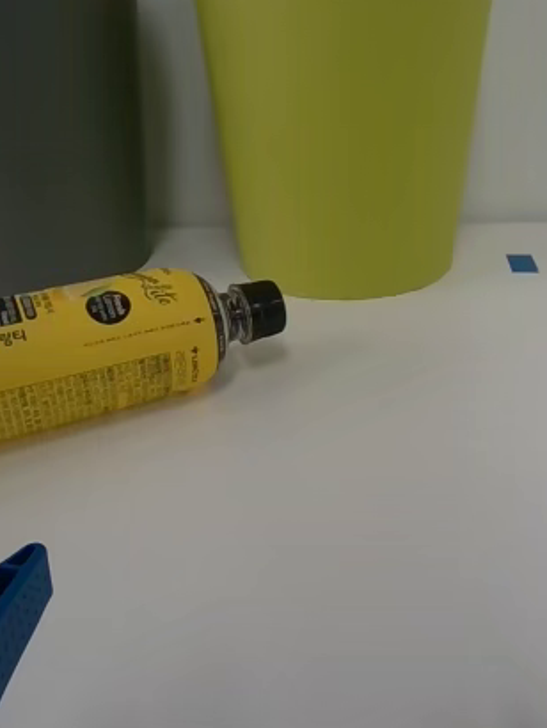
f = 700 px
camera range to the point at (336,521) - 11 in.
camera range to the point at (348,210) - 17 in.
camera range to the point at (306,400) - 14 in.
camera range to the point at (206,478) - 12 in.
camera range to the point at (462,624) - 9 in.
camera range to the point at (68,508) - 11 in.
